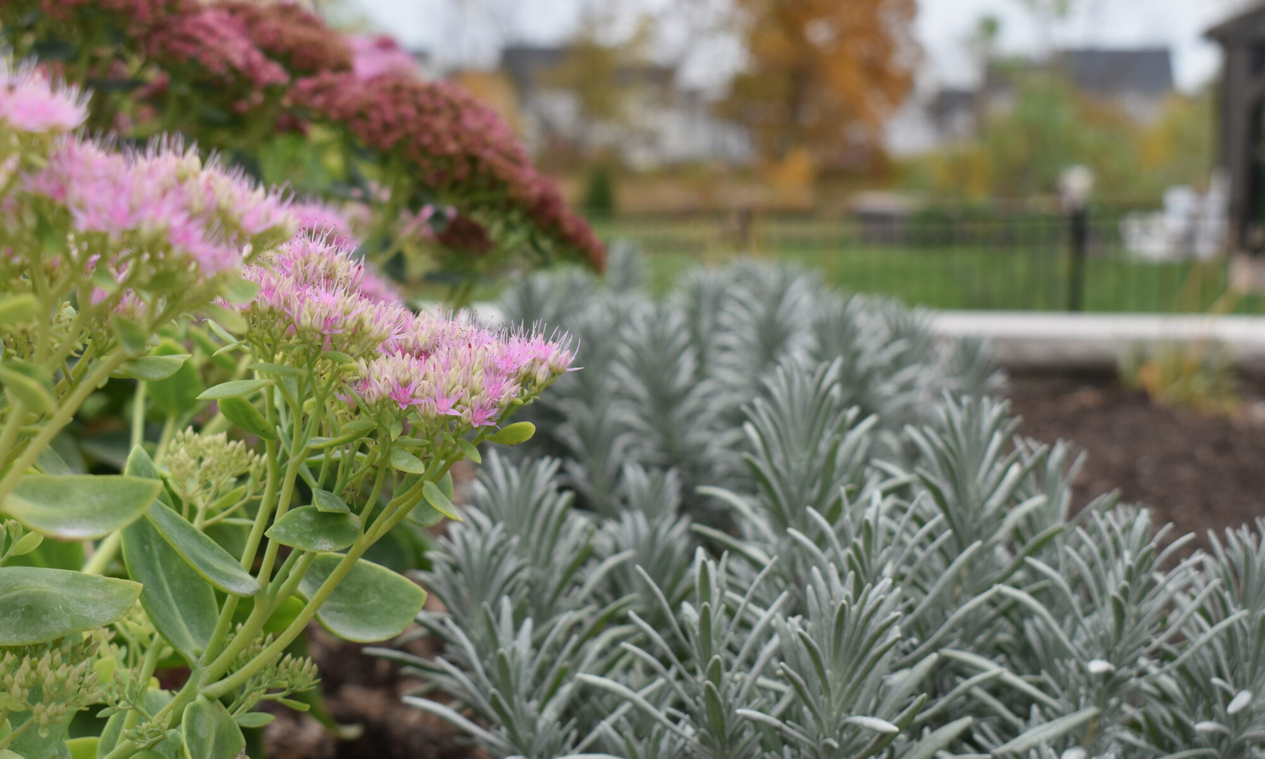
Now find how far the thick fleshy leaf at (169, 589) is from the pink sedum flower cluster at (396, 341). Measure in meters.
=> ~0.114 m
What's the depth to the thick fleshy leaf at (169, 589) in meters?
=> Its depth is about 0.422 m.
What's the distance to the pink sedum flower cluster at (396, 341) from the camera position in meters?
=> 0.416 m, roughly.
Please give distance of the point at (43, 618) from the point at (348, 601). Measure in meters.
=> It's about 0.098 m.
